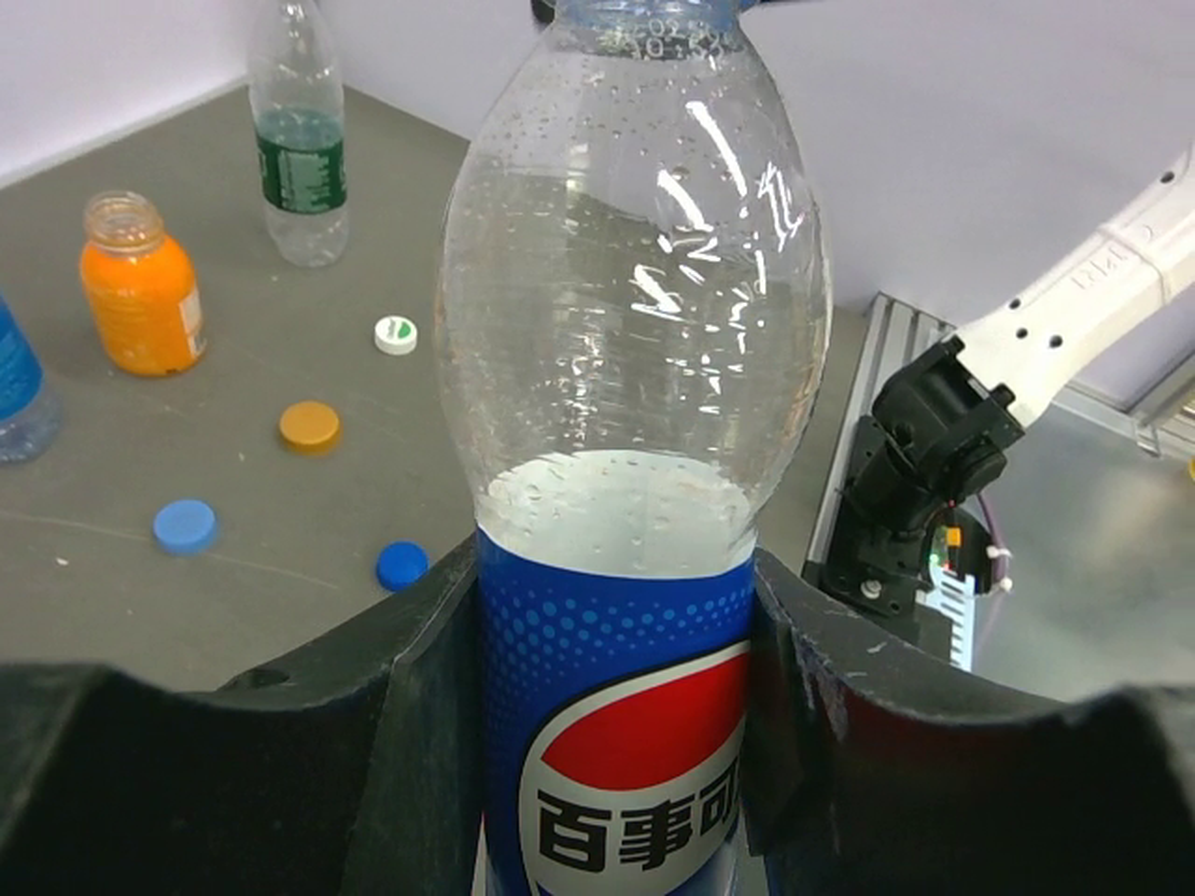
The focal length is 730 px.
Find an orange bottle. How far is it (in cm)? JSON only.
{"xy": [139, 275], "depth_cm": 44.5}
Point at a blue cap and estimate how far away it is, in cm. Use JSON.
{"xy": [183, 523], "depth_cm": 42.8}
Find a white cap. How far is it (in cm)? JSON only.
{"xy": [396, 336], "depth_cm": 56.8}
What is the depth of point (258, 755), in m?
0.05
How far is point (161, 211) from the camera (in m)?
0.61
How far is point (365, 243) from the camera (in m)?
0.65
